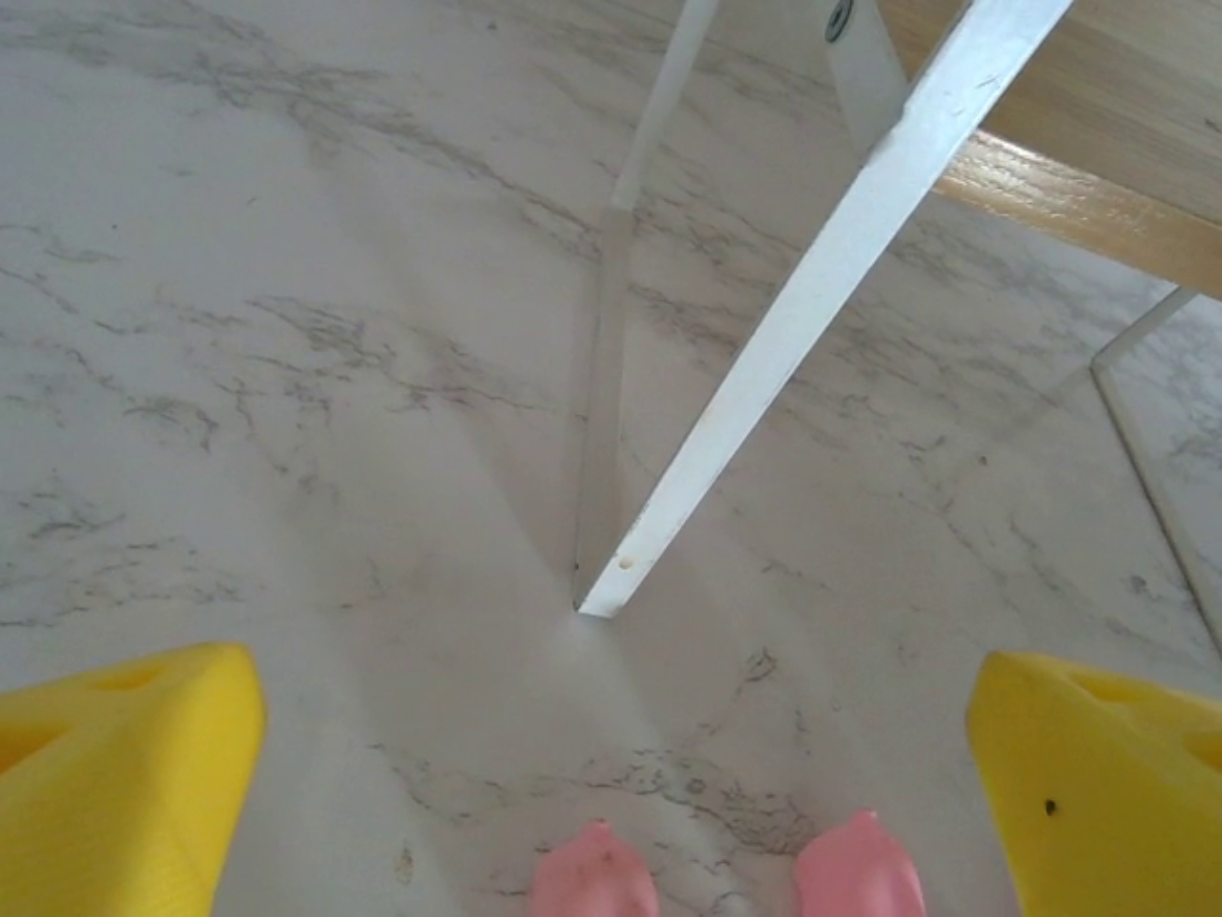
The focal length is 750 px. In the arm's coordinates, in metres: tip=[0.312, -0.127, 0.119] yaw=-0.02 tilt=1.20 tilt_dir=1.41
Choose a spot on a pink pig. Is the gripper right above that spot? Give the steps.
Pink pig: at (596, 883)
Going straight down, the gripper lands at: (454, 844)
Error right in the picture ≈ 0.027 m
Error up in the picture ≈ -0.009 m
Picture right, in the arm's axes = (cos(yaw), sin(yaw)) = (cos(-0.02), sin(-0.02)) = (1.000, -0.020)
Picture up, in the arm's axes = (-sin(yaw), cos(yaw)) = (0.020, 1.000)
Move = error right * picture right + error up * picture up = 0.027 * (1.000, -0.020) + (-0.009) * (0.020, 1.000) = (0.027, -0.010) m
New position = tip + move = (0.312, -0.127) + (0.027, -0.010) = (0.339, -0.137) m
Distance to move = sqrt(0.027^2 + (-0.010)^2) = 0.029 m
Lined up (within 0.02 m)? 0.029 >= 0.02, so no
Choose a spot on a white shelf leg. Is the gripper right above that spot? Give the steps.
White shelf leg: at (802, 325)
Going straight down, the gripper lands at: (454, 844)
Error right in the picture ≈ 0.029 m
Error up in the picture ≈ 0.065 m
Picture right, in the arm's axes = (cos(yaw), sin(yaw)) = (cos(-0.02), sin(-0.02)) = (1.000, -0.020)
Picture up, in the arm's axes = (-sin(yaw), cos(yaw)) = (0.020, 1.000)
Move = error right * picture right + error up * picture up = 0.029 * (1.000, -0.020) + 0.065 * (0.020, 1.000) = (0.030, 0.064) m
New position = tip + move = (0.312, -0.127) + (0.030, 0.064) = (0.342, -0.063) m
Distance to move = sqrt(0.030^2 + 0.064^2) = 0.071 m
Lined up (within 0.02 m)? 0.071 >= 0.02, so no
